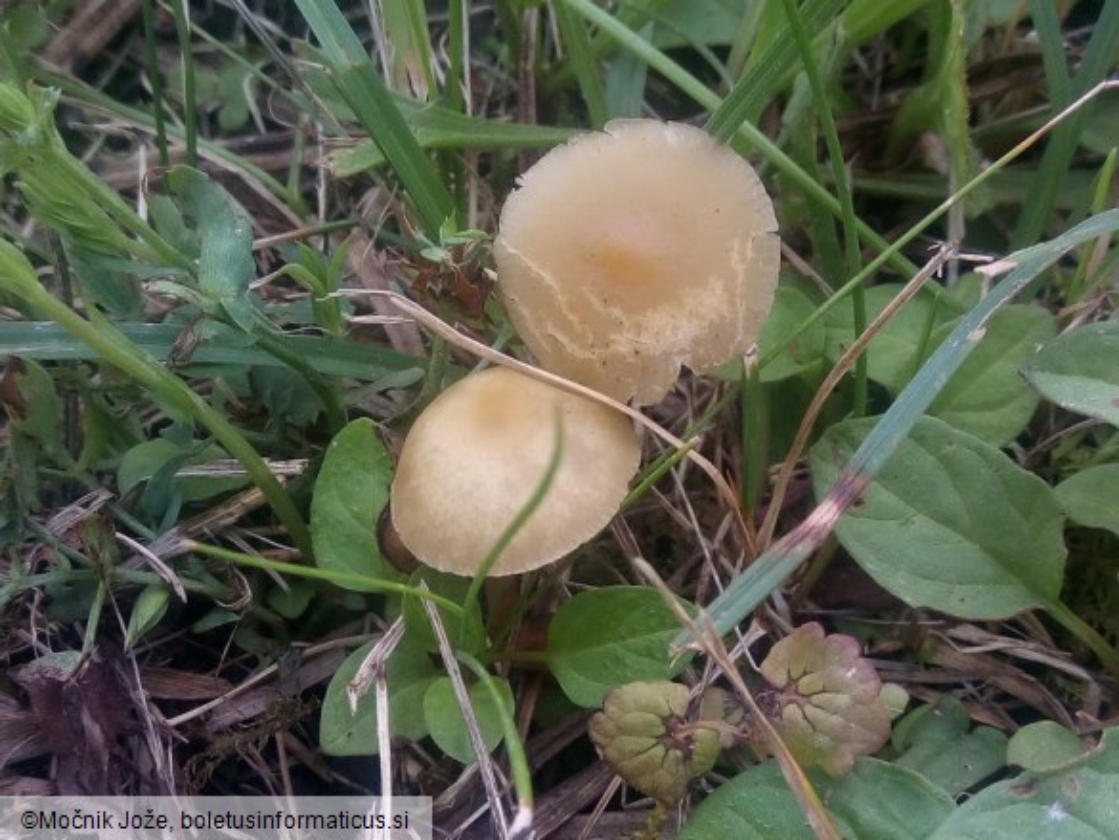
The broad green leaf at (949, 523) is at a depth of 21.6 centimetres.
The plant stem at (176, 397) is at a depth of 20.6 centimetres.
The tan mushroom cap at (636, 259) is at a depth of 20.5 centimetres.
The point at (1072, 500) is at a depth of 21.8 centimetres.
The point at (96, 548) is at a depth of 21.3 centimetres.
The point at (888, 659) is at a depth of 22.8 centimetres.
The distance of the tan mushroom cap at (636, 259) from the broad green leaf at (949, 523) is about 5.2 centimetres.
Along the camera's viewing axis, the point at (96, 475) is 22.6 centimetres out.
